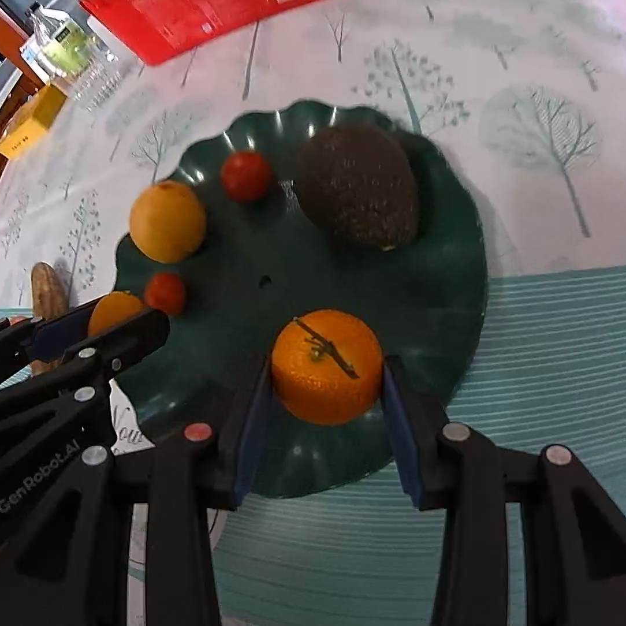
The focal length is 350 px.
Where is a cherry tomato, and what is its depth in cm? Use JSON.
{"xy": [245, 171], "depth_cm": 21.3}
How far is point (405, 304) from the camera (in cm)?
17.5
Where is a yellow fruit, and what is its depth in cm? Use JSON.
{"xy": [168, 215], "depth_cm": 19.7}
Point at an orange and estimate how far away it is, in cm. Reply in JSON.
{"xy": [312, 384], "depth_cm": 10.6}
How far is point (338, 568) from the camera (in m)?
0.148
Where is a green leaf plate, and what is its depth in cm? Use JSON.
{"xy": [264, 267], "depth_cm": 21.1}
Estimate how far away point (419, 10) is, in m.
0.268
